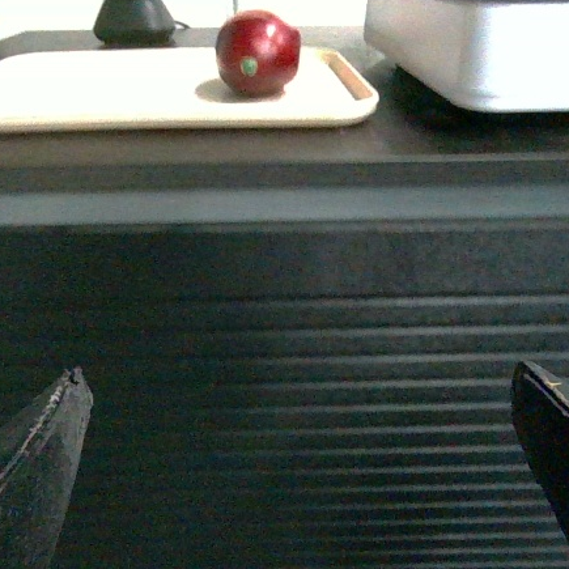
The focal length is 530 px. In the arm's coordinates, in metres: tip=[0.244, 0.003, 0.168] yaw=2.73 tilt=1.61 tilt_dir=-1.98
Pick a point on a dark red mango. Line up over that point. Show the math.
Dark red mango: pixel (257, 54)
Where the gripper would land: (289, 499)
Gap right in the image ≈ -0.003 m
Gap up in the image ≈ 0.302 m
Image right, in the arm's axes = (cos(yaw), sin(yaw)) = (cos(2.73), sin(2.73)) = (-0.916, 0.400)
Image up, in the arm's axes = (-sin(yaw), cos(yaw)) = (-0.400, -0.916)
Move = gap right × image right + gap up × image up = -0.003 × (-0.916, 0.400) + 0.302 × (-0.400, -0.916) = (-0.118, -0.278) m
Target = tip + move = (0.244, 0.003) + (-0.118, -0.278) = (0.126, -0.275) m
Length of the move = √((-0.118)² + (-0.278)²) = 0.302 m
Already lined up (within 0.02 m)? 0.302 ≥ 0.02, so no
